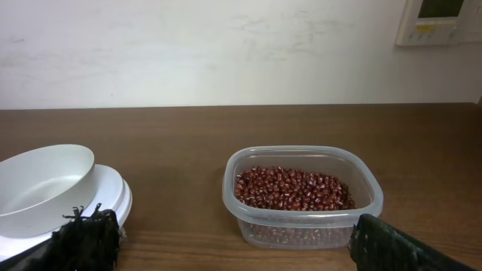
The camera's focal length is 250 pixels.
(1) After going 40 cm forward, am I still short of the round white bowl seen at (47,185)?
A. No
B. Yes
Solution: A.
(2) How far laterally do the gripper fingers have to travel to be aligned with the round white bowl?
A. left by 24.5 cm
B. right by 24.5 cm
Solution: A.
